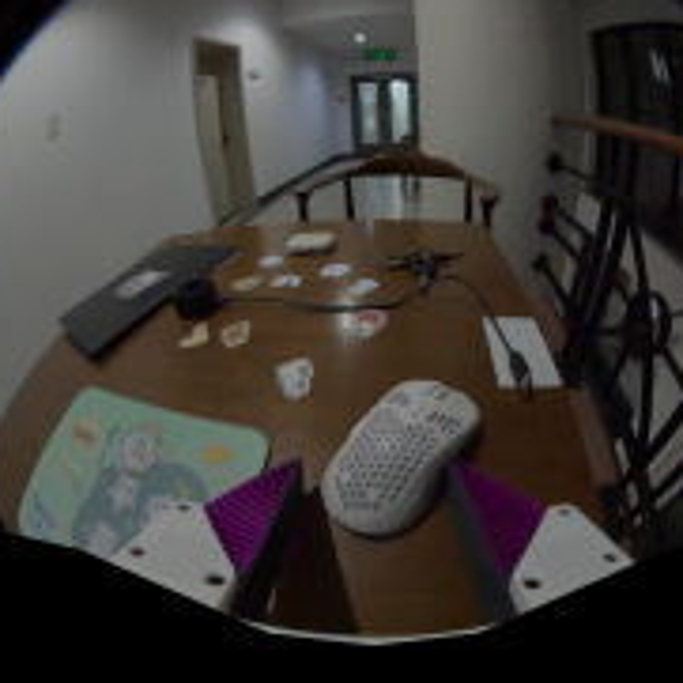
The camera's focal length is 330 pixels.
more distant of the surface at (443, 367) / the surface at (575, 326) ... The surface at (575, 326)
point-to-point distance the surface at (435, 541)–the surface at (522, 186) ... 140 cm
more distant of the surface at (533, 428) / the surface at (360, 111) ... The surface at (360, 111)
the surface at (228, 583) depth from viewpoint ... 7 cm
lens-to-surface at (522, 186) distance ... 111 cm
